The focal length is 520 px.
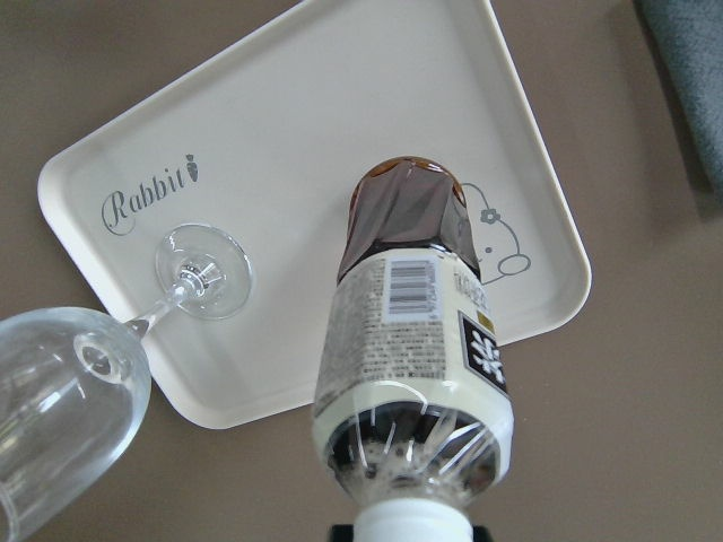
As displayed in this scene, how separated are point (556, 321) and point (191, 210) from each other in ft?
0.780

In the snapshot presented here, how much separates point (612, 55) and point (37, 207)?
0.372 m

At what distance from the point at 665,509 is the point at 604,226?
211 millimetres

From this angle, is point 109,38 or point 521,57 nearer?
point 521,57

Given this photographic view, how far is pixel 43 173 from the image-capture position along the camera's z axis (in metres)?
0.341

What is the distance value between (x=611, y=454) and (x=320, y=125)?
28.3cm

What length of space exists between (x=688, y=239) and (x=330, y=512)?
325 millimetres

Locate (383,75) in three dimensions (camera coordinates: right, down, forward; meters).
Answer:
(0.011, -0.105, 0.282)

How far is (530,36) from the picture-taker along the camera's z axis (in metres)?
0.262

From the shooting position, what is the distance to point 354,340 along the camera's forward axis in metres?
0.165

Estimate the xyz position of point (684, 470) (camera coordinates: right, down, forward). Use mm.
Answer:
(209, 131, 339)

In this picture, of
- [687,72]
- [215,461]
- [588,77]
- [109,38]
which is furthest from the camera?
[215,461]

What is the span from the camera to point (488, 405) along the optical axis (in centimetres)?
14.6

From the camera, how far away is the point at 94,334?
0.219m

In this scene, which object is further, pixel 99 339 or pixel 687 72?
pixel 687 72

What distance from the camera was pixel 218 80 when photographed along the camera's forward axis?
0.302 metres

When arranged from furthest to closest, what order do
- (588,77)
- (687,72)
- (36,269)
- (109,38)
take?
1. (36,269)
2. (109,38)
3. (588,77)
4. (687,72)

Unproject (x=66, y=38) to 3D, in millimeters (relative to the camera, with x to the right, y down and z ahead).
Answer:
(-178, -139, 313)

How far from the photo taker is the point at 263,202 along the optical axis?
327 mm

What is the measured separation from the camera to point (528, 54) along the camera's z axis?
0.870 ft

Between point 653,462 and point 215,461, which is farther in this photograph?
point 215,461

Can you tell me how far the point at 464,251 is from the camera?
0.203m

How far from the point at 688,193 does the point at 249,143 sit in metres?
0.245
